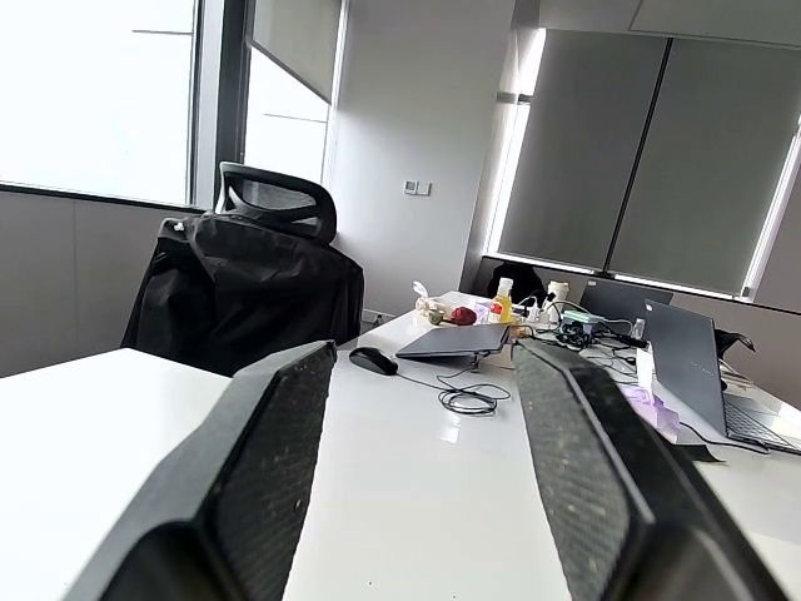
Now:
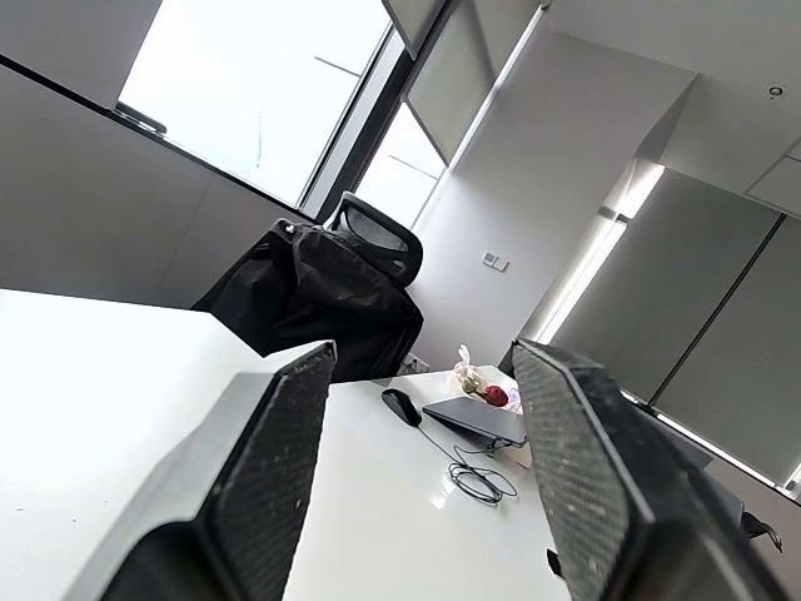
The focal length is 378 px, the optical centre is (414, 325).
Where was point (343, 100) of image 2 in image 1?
[185, 67]
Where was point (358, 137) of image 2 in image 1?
[218, 102]
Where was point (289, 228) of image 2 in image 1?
[178, 226]
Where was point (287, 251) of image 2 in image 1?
[186, 251]
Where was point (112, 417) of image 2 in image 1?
[40, 499]
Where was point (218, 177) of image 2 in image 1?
[80, 202]
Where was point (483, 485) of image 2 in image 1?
[476, 399]
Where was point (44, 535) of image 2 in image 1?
out of view
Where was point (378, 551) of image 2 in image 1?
[391, 506]
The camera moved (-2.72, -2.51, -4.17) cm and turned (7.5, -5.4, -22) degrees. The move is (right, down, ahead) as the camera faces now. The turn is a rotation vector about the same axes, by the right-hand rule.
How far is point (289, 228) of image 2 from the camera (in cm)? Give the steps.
Match in image 1: (178, 226)
Lens distortion: small
Corrected for the turn = (178, 226) rotated by (-7.5, 5.4, 22) degrees = (272, 212)
Parallax in x = 272 − 289 = -17 px
Pixels from centre = 272 − 414 = -142 px
Depth = (focal length × move right − pixels from centre × move ahead) / parallax = (378 × (-2.72) − (-142) × (-4.17)) / (-17) = (-1028.16 − 592.14) / (-17) = -1620.3 / (-17) = 95.3 cm
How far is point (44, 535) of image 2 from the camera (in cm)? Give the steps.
Match in image 1: out of view, so can't triangulate
Depth ≈ 24.8 cm
